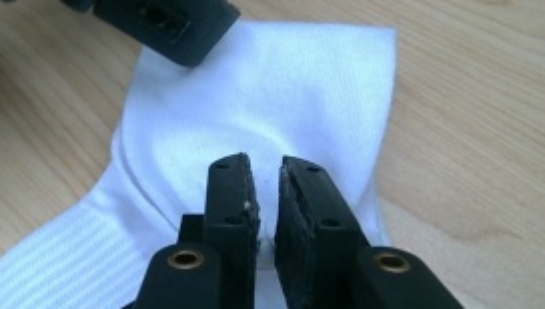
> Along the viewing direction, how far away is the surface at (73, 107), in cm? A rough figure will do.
Estimated at 16cm.
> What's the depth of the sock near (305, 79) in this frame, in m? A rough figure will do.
0.12m, roughly.
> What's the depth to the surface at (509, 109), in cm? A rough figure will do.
I'd estimate 16cm.
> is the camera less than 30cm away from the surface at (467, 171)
yes
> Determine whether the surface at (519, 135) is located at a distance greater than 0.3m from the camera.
no
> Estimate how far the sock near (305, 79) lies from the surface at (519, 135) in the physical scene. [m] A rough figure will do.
About 0.09m, straight-line.
